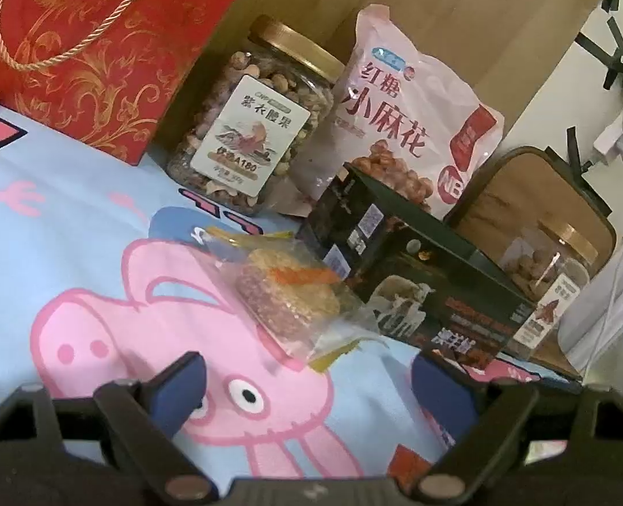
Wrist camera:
the depth at the pink snack bag seen at column 411, row 122?

40.3 centimeters from the camera.

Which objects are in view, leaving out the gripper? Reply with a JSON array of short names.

["red gift bag", "large jar with gold lid", "pink snack bag", "dark box", "clear-wrapped food packet", "smaller jar with gold lid", "blue cloth with pink cartoon pig"]

Is pixel column 288, row 469 nearer the camera than pixel column 387, row 379 is? Yes or no?

Yes

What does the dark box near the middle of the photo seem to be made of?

Cardboard

Checking: how far is the red gift bag seen at column 97, row 13 from my camera right now?

Maybe 23.6 centimeters.

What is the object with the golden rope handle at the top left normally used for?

Carrying gifts

Along the viewing direction, how far away is the nut jar seen at column 255, row 122?

The depth is 31.8 centimeters.

